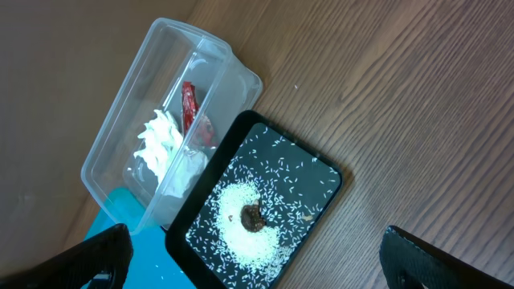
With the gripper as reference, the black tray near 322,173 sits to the right.
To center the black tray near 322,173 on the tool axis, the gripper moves 9 cm right and 12 cm down.
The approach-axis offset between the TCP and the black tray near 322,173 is 25 cm.
